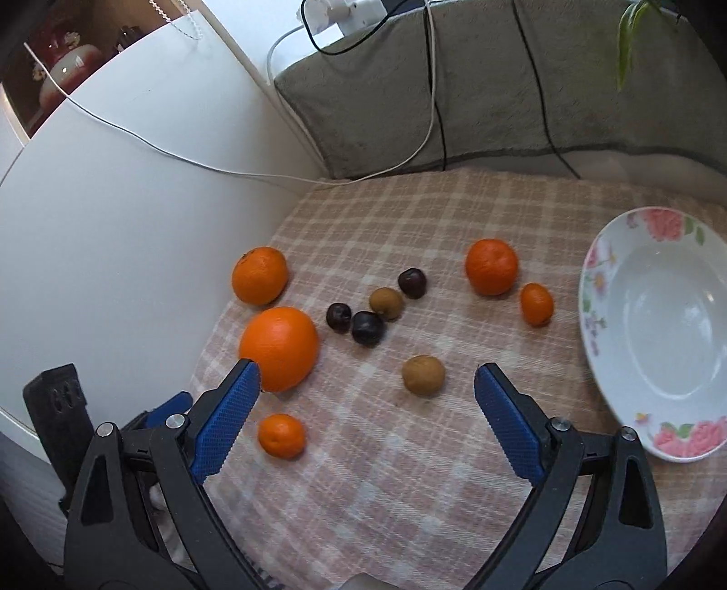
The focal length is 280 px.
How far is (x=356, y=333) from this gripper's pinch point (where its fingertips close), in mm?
87

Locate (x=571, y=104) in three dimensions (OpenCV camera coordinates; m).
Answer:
(0.196, -0.173, 0.167)

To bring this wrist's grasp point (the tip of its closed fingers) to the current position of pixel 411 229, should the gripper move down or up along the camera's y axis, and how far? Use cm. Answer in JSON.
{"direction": "up", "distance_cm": 9.4}

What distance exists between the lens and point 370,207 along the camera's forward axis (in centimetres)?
33.5

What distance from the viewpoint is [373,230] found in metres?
0.306

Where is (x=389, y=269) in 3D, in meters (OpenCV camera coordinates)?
(0.023, -0.016, 0.262)

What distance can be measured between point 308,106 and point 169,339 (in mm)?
377

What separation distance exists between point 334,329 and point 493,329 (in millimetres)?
132

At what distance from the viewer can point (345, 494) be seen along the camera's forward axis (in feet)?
0.504

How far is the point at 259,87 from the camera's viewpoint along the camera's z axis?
328 mm

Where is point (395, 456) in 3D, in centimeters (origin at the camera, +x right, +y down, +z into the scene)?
(2.0, 11.2, 15.8)

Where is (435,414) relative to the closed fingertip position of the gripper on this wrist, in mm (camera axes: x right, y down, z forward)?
(45, 47, 36)

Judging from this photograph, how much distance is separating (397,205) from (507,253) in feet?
0.544

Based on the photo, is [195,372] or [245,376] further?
[195,372]

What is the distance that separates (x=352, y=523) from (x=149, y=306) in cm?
32.8

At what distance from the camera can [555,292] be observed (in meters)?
0.170

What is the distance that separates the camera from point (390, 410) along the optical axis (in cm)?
18.1

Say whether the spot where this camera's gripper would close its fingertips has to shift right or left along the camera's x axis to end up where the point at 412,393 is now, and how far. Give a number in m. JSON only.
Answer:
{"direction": "right", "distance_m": 0.032}

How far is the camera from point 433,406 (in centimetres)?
16.9

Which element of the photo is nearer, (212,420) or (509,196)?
(212,420)

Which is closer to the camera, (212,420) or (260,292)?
(212,420)

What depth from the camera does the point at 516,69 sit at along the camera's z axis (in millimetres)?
172

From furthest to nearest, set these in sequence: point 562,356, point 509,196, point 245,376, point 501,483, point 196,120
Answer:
1. point 196,120
2. point 509,196
3. point 562,356
4. point 501,483
5. point 245,376

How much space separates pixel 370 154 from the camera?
37.5 centimetres

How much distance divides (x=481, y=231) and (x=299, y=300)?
0.197 metres

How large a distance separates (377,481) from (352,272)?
7.73 inches

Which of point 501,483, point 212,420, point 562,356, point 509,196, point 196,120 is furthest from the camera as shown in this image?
point 196,120
